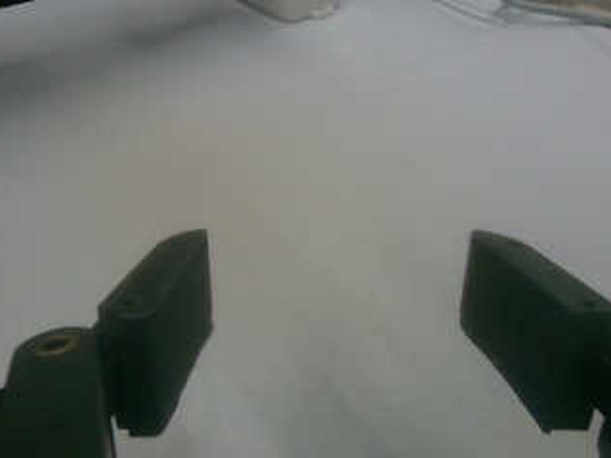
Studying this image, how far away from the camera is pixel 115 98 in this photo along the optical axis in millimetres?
309

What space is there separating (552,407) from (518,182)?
0.190 m

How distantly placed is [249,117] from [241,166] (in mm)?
51

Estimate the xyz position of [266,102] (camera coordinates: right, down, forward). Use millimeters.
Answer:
(-28, -91, 296)

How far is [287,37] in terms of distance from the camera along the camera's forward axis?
0.360 m

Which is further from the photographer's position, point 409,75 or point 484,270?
point 409,75

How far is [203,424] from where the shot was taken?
0.522ft

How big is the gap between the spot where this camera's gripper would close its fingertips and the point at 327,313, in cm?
8.2

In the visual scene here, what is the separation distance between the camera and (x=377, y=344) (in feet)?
0.584

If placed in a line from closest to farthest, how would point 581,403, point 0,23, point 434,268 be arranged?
1. point 581,403
2. point 434,268
3. point 0,23

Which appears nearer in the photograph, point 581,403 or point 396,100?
point 581,403

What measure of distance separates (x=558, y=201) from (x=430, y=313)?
10.7 centimetres

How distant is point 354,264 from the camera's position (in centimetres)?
20.4

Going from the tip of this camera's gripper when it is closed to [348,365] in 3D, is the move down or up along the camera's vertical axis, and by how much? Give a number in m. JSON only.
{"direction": "down", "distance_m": 0.050}

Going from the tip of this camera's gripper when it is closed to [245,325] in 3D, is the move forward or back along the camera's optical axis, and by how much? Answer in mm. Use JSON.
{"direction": "forward", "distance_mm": 73}

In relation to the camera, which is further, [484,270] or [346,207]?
[346,207]

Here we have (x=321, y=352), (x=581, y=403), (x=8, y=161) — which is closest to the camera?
(x=581, y=403)

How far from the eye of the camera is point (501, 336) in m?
0.088

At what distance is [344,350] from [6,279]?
0.561 feet

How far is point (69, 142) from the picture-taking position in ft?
0.904

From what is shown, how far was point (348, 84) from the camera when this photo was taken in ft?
1.003

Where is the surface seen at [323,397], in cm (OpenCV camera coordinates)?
(0.7, 6.7, 16.4)

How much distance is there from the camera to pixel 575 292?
0.240 ft

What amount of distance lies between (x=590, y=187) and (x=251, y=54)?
10.35 inches

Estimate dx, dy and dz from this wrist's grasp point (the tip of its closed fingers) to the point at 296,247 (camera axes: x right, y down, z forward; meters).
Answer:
(-0.012, 0.003, 0.099)

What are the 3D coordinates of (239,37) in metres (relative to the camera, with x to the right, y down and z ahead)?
(-0.058, -0.170, 0.365)

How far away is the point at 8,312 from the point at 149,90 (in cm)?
18.9
